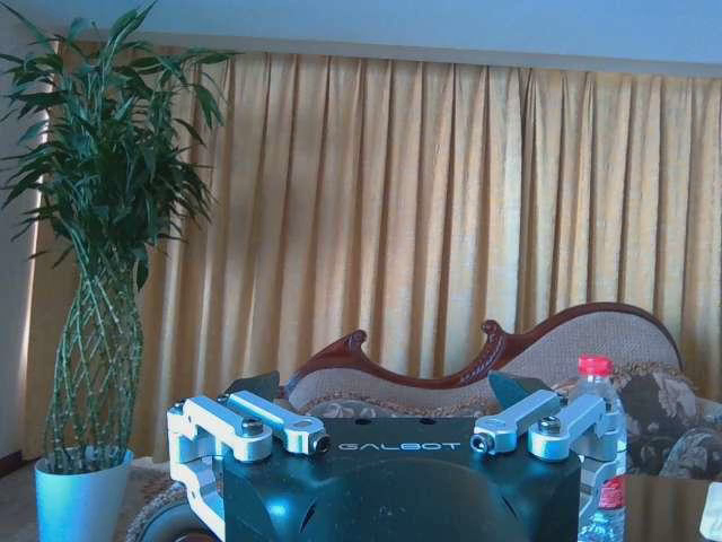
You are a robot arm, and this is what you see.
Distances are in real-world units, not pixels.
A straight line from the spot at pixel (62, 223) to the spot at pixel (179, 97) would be 4 feet long.
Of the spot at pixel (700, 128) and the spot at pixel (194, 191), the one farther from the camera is the spot at pixel (700, 128).
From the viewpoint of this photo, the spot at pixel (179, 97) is 8 feet away.
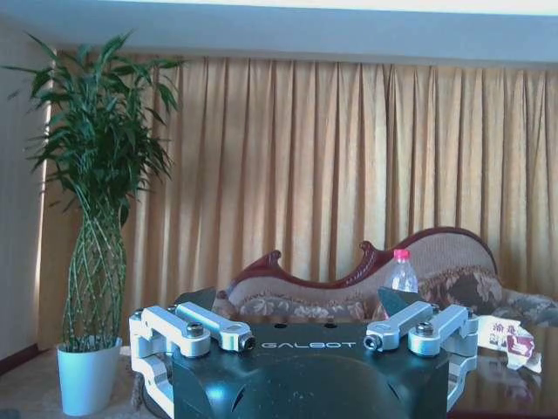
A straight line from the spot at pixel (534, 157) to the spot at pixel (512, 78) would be 2 feet long.
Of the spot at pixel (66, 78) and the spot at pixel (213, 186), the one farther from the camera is the spot at pixel (213, 186).
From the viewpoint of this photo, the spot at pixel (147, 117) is 9 feet away.
